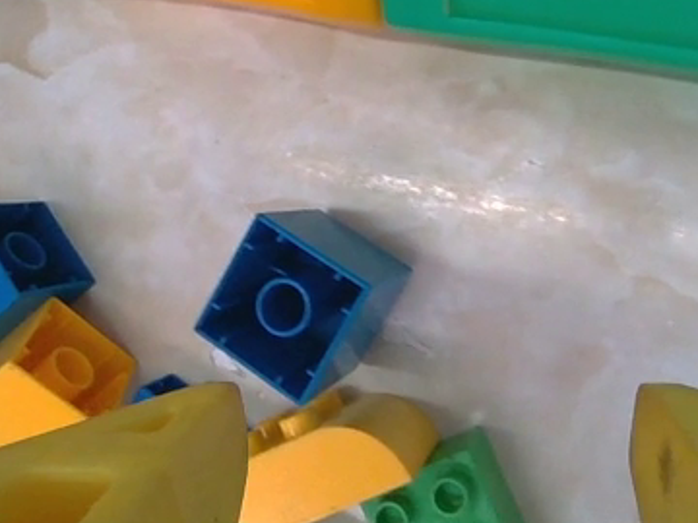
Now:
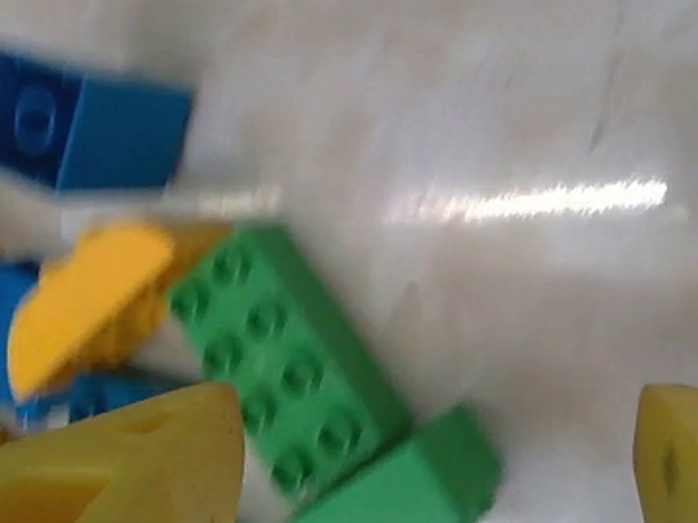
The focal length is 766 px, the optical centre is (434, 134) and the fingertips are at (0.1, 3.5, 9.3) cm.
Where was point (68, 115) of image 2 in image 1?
[333, 310]
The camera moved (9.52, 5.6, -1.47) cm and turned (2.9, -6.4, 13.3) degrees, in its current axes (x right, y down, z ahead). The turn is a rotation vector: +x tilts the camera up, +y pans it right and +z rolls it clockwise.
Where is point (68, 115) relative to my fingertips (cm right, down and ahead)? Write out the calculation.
Same point in image 1: (333, 310)
Lens distortion: small
Corrected for the turn = (333, 310) rotated by (-2.9, 6.4, -13.3) degrees = (466, 359)
Shift in x = 466 − 68 = 398 px
Pixels from centre = 466 − 434 = 32 px
Depth = (focal length × move right − pixels from centre × move ahead) ÷ shift = (766 × 9.52 − 32 × (-1.47)) ÷ 398 = (7292.32 − (-47.04)) ÷ 398 = 7339.36 ÷ 398 = 18.4 cm
Right of the camera = (x − centre x) × depth ÷ focal length = (68 − 434) × 18.4 ÷ 766 = -8.8 cm
Down from the camera = (y − centre y) × depth ÷ focal length = (115 − 134) × 18.4 ÷ 766 = -0.5 cm
From the fingertips = (right, down, depth) − fingertips = (-8.8, -0.5, 18.4) − (0.1, 3.5, 9.3) = (-8.9, -4.0, 9.1) cm
Between the fingers? no
